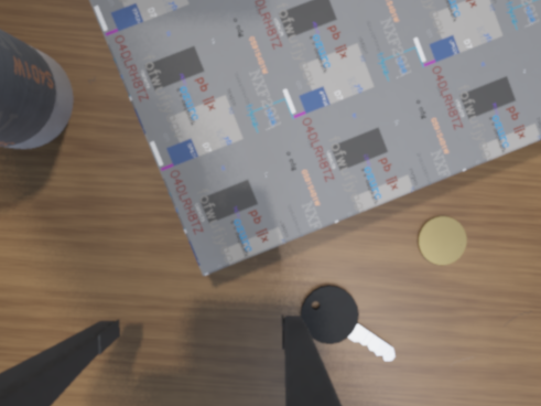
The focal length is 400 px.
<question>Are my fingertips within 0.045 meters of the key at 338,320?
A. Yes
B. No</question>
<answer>B.</answer>
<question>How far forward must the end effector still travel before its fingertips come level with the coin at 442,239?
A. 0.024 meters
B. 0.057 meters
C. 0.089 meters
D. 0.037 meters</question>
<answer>D.</answer>
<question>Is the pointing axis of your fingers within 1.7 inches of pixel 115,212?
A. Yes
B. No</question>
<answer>B.</answer>
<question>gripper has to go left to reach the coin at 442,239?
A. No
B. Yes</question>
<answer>A.</answer>
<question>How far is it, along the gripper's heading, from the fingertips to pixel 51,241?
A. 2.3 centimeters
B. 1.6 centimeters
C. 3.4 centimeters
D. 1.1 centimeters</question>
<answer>C.</answer>
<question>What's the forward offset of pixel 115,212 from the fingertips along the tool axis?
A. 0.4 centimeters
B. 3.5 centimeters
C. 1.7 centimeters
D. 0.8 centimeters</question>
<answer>B.</answer>
